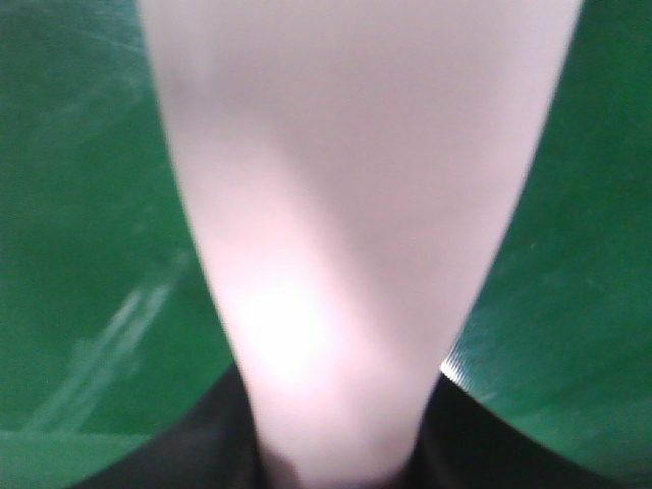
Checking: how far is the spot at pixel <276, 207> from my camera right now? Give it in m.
Roughly 0.081m.
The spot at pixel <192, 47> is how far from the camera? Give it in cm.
Roughly 12.6cm.
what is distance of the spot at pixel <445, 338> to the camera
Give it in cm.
Roughly 8.2cm.
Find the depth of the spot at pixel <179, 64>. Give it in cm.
Roughly 13.4cm.
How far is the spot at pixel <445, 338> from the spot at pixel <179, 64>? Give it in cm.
Roughly 10.0cm.
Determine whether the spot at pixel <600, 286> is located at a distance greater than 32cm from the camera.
Nope.
